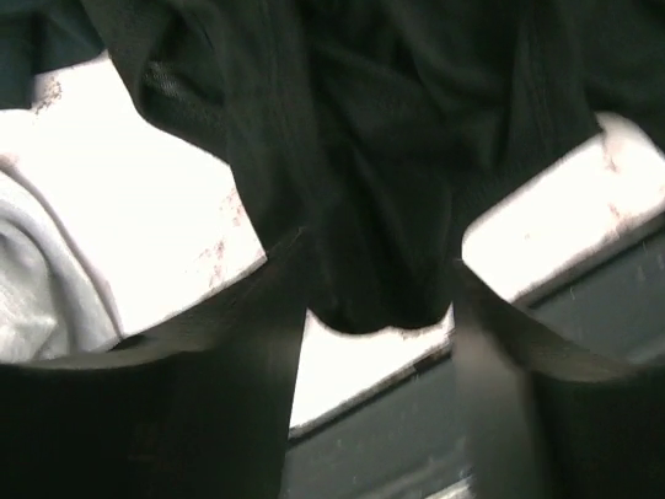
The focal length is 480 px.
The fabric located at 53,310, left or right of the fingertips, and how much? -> left by 13.0 cm
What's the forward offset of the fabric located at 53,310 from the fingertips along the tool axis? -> 1.0 cm
